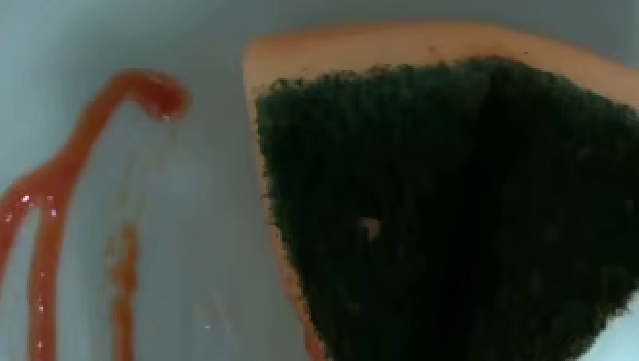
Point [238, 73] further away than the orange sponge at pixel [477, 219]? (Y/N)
Y
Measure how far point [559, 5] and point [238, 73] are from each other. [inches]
1.9 in
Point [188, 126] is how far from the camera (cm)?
9.8 cm
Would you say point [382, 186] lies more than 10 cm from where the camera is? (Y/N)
N
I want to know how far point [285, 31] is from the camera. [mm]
97 mm
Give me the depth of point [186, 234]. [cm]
10.0 cm
